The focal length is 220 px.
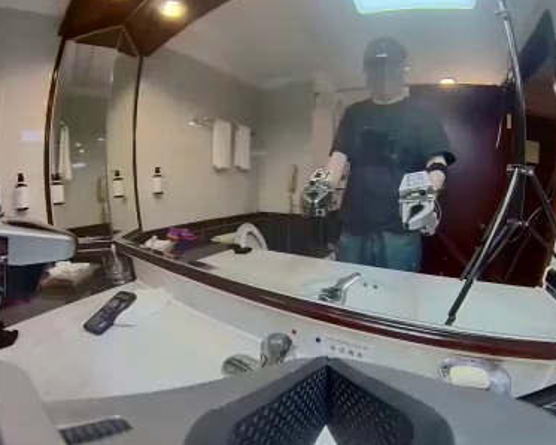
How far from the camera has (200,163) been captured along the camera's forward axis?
5.467 ft

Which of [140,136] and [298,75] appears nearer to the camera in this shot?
[140,136]

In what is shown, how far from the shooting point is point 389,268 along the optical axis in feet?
2.99

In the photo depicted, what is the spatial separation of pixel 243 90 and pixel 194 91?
1.678 ft

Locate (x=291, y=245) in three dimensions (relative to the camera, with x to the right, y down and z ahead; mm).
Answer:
(124, 220, 2140)

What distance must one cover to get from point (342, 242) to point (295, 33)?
1.52 meters

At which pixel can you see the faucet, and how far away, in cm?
[267,350], 31.2 cm

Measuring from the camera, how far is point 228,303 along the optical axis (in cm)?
51.9

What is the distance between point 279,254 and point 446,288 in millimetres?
790

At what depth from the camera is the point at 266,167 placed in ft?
7.03

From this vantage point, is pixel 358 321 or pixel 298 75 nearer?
pixel 358 321

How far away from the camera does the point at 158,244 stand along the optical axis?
1215mm

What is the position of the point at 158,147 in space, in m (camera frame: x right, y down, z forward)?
(-0.784, -0.485, 1.415)

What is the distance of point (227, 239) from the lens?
1.77 metres

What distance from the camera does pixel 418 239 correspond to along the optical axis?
883mm

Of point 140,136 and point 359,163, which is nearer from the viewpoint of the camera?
point 359,163

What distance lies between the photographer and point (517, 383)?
169mm

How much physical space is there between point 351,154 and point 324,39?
115.3 centimetres
